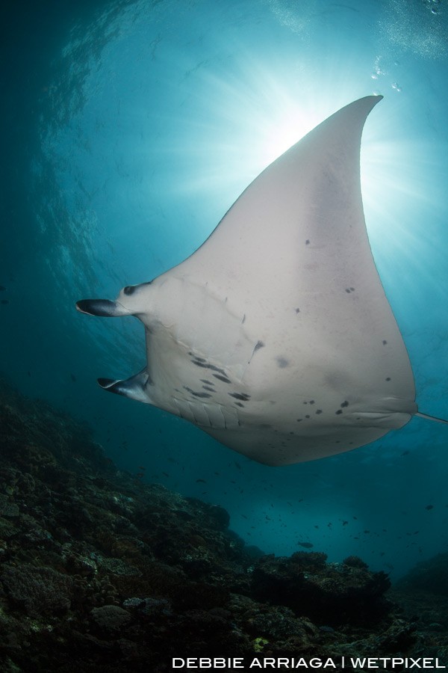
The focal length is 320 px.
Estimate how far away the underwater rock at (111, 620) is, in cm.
238.3
